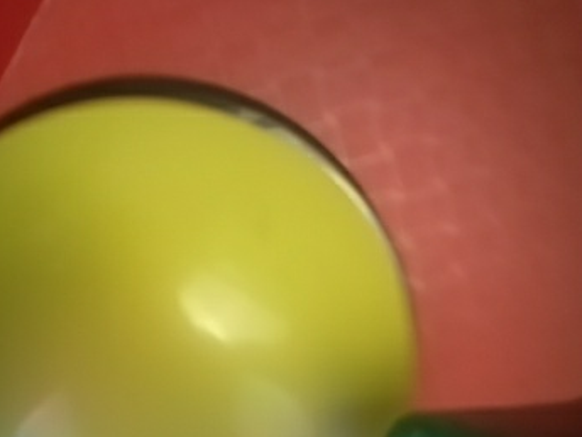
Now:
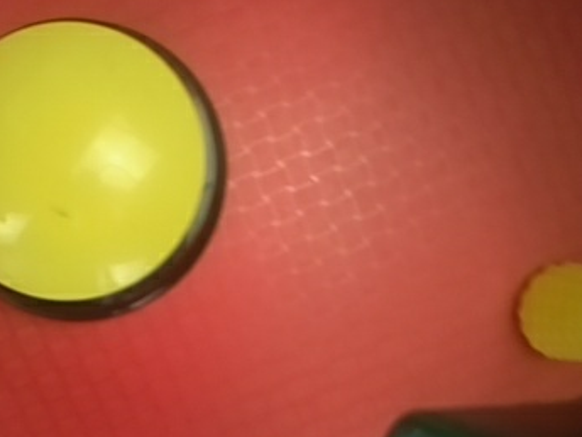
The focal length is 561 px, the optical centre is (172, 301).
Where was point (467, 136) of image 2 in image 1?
out of view
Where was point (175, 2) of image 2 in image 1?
[333, 63]
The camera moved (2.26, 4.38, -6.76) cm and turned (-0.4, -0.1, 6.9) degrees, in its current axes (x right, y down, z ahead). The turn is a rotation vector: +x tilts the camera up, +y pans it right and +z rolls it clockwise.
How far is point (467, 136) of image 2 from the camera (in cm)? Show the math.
Match in image 1: out of view, so can't triangulate
Depth by eye ≈ 17.2 cm
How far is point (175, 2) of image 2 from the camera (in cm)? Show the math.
Match in image 1: (333, 63)
Lens distortion: too large to triangulate
Depth by eye ≈ 16.5 cm
